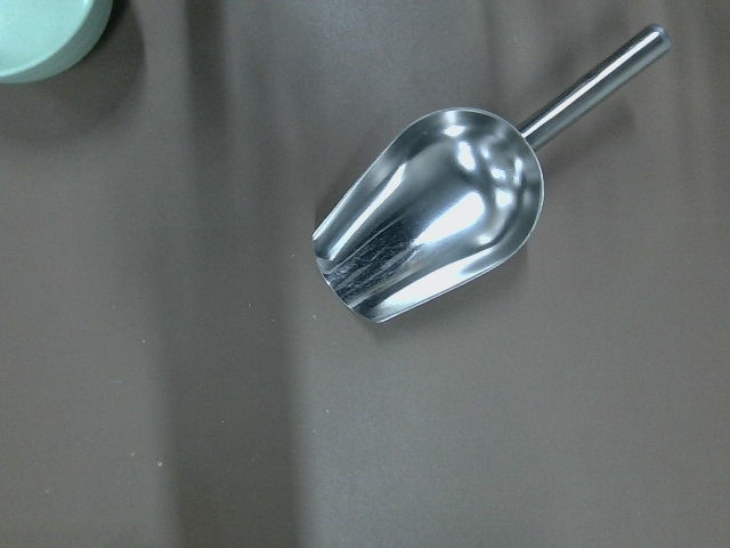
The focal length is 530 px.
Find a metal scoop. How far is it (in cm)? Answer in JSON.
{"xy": [447, 204], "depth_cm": 32.6}
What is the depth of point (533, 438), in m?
0.350
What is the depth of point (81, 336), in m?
0.353
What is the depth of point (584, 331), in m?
0.348
